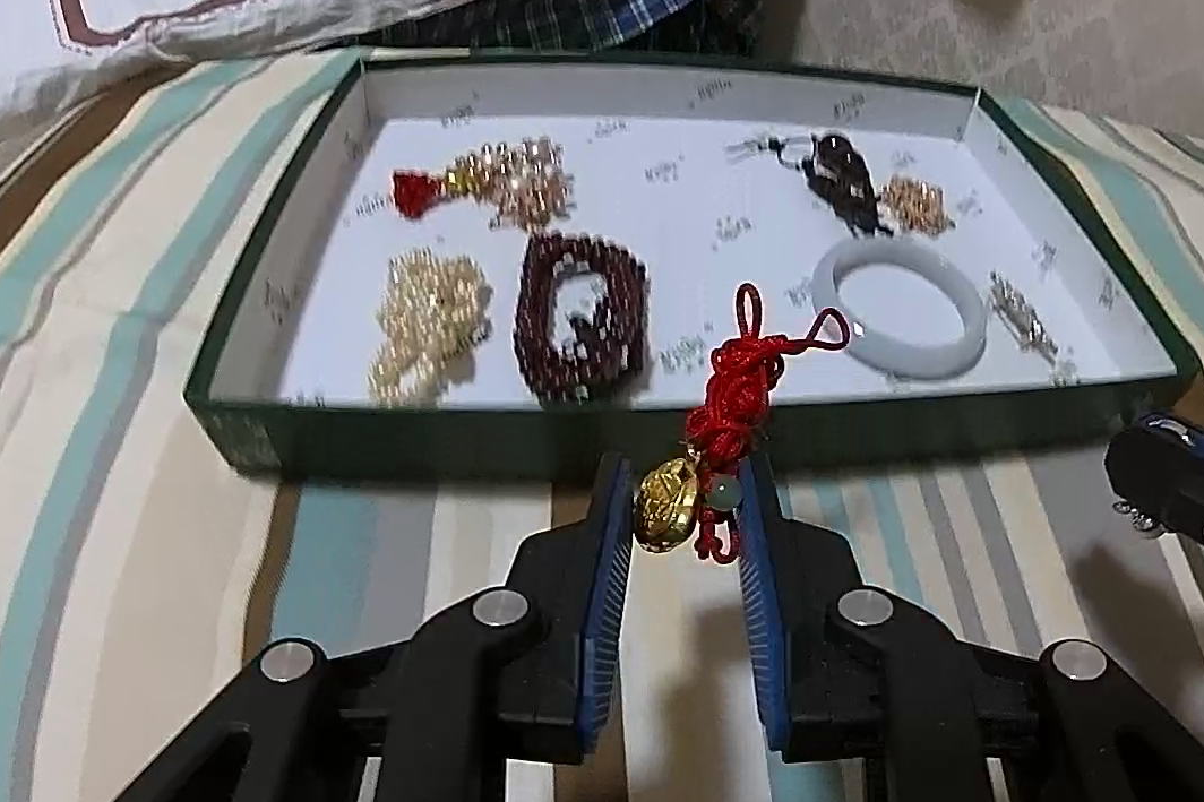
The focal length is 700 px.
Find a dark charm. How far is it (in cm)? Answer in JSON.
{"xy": [601, 356], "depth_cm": 21.8}
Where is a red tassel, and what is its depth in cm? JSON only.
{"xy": [412, 188], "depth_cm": 27.0}
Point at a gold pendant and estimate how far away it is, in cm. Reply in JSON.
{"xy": [670, 490], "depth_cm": 11.7}
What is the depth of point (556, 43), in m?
0.765
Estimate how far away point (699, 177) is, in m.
0.313
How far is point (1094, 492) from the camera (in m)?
0.207
